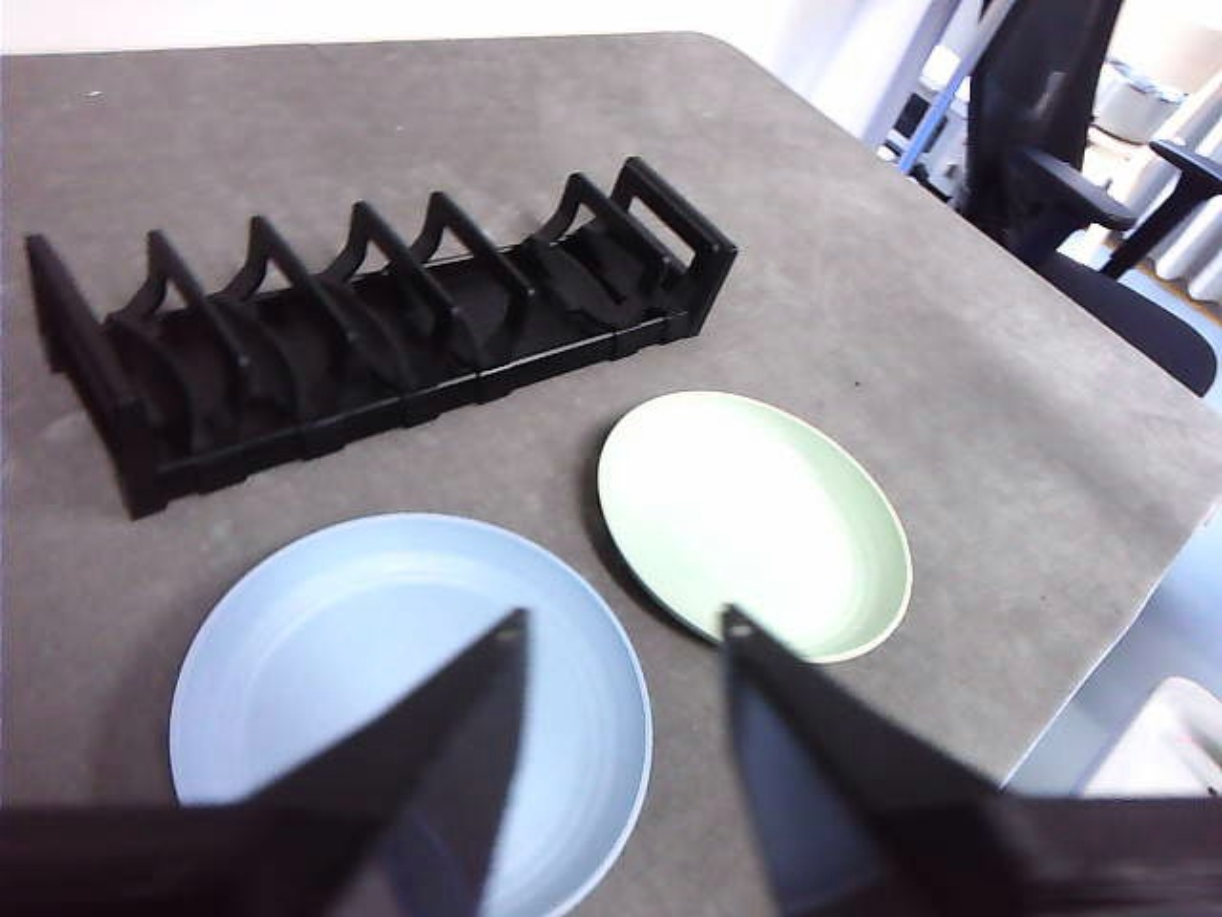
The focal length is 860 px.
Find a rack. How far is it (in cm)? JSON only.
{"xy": [384, 316], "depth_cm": 53.2}
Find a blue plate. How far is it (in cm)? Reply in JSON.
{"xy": [344, 640], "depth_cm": 40.1}
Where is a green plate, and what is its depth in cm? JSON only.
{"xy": [755, 518], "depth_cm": 54.2}
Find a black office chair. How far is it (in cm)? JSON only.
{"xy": [1070, 134], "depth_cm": 168.8}
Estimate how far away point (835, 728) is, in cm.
9.2
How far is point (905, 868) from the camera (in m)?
0.069
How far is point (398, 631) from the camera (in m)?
0.412
